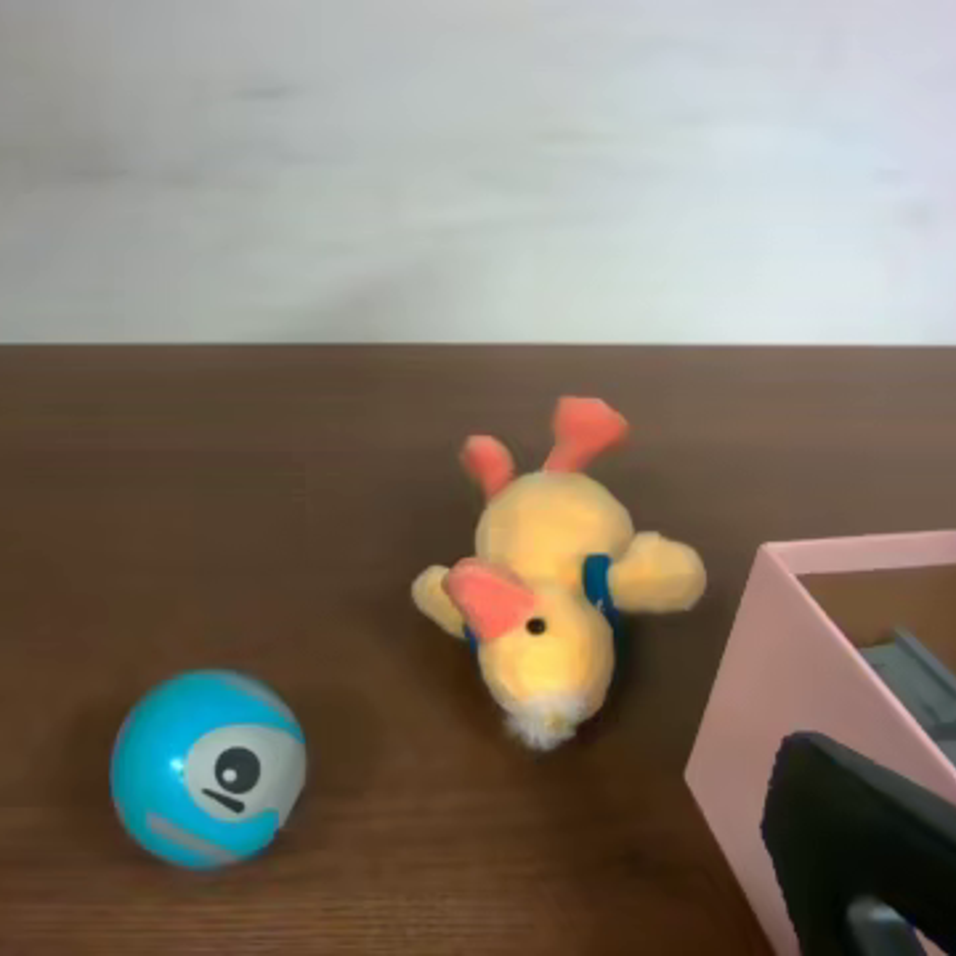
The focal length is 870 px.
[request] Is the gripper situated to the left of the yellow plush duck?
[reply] yes
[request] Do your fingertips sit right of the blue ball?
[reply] yes
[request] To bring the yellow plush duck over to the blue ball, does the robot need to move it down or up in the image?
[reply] down
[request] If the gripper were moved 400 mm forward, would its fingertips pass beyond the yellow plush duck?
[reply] yes
